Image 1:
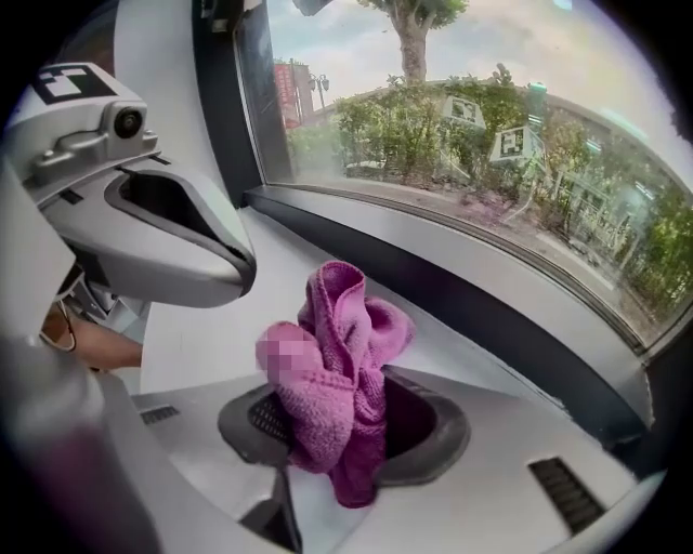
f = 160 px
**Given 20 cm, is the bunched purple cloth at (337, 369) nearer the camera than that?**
Yes.

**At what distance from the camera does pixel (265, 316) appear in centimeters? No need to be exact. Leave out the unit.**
16

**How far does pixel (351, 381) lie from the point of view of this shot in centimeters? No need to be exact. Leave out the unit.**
7

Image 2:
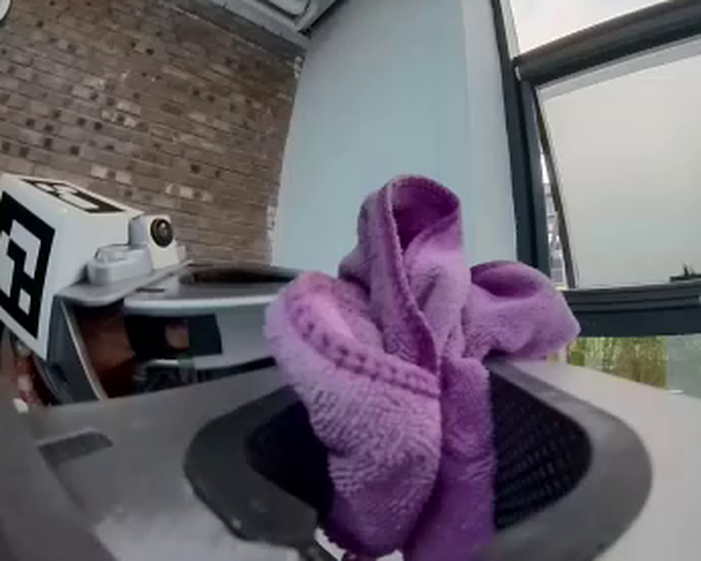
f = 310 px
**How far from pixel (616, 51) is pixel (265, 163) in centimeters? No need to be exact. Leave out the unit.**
157

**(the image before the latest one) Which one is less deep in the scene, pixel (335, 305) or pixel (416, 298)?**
pixel (335, 305)

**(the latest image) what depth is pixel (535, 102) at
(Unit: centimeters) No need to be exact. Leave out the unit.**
77

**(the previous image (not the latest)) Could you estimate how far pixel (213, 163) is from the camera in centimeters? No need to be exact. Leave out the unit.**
37

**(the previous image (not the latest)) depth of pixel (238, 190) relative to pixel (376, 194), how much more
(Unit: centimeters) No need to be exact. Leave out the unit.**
23

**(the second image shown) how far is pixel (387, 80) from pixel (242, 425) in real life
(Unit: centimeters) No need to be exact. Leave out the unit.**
112

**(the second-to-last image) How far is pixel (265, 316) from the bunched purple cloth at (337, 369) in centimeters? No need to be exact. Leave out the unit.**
12

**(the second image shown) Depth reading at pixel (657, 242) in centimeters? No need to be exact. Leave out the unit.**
62

